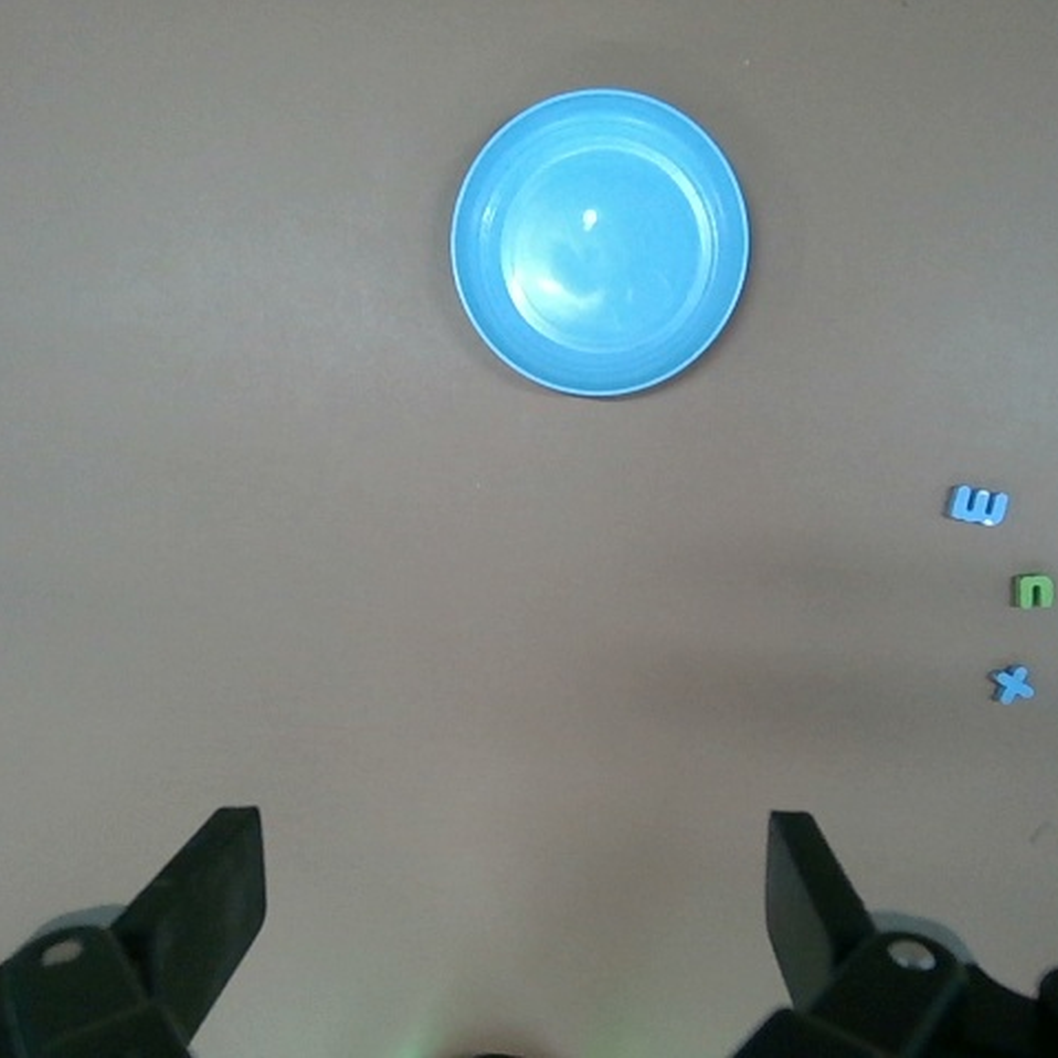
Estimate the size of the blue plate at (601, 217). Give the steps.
Real span ≈ 19.9 cm
Edge pixels: (600, 89), (600, 394)
Span in the image = 394 − 89 = 305 px
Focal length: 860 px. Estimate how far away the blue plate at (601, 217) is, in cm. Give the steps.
Depth = focal length × real span ÷ span in the image = 860 × 19.9 ÷ 305 = 56.1 cm
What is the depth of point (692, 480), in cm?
61.6
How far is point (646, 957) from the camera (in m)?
0.671
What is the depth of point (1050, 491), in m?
0.610
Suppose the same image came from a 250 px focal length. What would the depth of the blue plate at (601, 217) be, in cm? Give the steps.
Depth = focal length × real span ÷ span in the image = 250 × 19.9 ÷ 305 = 16.3 cm
